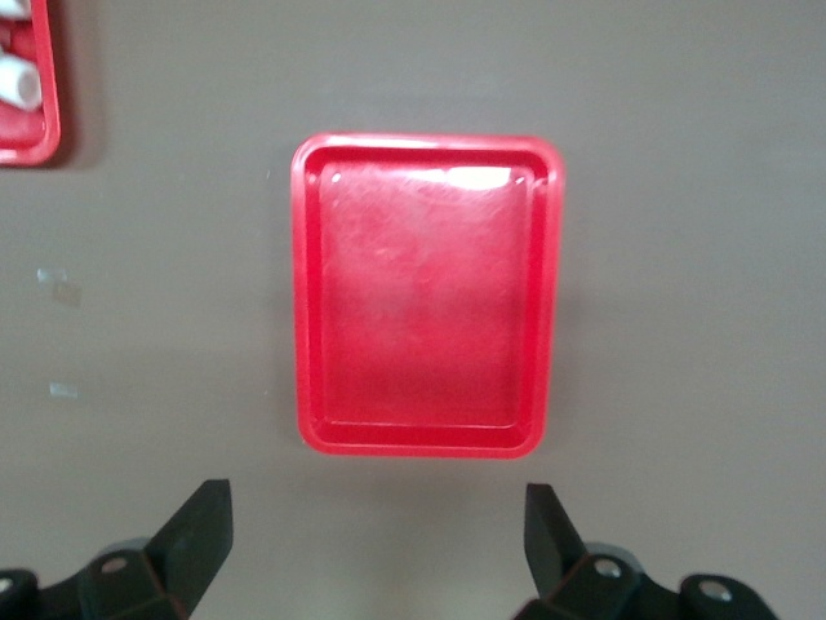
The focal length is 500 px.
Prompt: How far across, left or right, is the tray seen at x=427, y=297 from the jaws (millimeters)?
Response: 27 millimeters right

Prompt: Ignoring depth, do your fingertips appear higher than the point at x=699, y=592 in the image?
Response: yes

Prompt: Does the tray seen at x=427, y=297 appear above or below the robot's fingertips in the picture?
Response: above

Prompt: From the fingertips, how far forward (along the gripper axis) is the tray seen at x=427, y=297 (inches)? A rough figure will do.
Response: about 15 inches

